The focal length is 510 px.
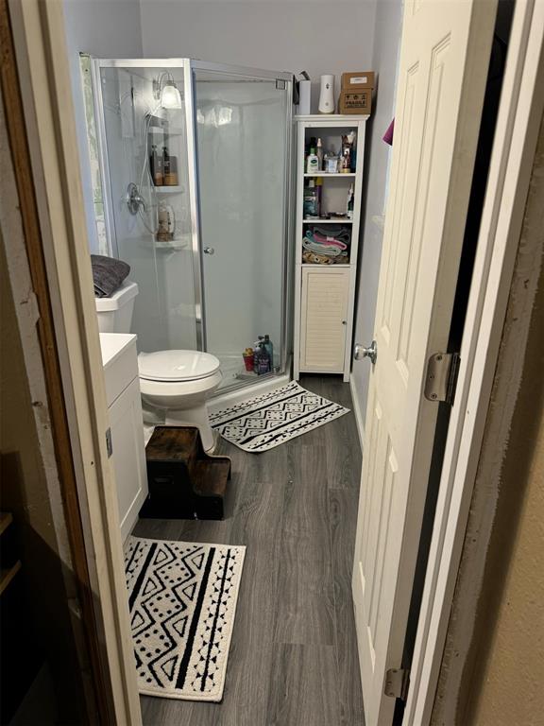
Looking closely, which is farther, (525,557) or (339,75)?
(339,75)

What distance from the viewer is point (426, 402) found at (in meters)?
0.93

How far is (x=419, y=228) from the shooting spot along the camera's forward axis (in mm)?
1021

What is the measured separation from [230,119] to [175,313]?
1.21 meters

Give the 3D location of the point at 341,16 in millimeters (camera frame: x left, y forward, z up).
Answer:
(-441, 3264, 2197)

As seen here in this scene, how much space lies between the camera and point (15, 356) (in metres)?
0.83

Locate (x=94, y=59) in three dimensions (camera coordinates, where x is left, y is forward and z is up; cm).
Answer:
(88, 257, 152)

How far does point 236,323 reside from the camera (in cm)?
349

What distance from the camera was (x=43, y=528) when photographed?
3.11 ft

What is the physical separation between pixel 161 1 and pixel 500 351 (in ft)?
11.7

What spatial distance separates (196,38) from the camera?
338cm

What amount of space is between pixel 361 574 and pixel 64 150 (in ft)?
4.65

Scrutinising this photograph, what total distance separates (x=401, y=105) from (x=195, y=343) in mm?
2069

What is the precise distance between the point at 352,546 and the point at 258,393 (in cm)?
148

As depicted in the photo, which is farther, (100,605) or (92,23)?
(92,23)

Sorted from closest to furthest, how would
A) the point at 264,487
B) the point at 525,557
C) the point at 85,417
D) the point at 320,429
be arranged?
1. the point at 525,557
2. the point at 85,417
3. the point at 264,487
4. the point at 320,429

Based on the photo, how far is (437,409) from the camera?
942 millimetres

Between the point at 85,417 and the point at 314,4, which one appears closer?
the point at 85,417

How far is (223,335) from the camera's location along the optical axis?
3453 mm

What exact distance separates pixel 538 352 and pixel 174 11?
3569mm

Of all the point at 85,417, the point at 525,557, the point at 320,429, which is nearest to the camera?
the point at 525,557

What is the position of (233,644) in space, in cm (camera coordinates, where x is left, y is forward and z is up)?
(12, 162, -89)

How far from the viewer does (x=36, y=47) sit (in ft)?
2.26
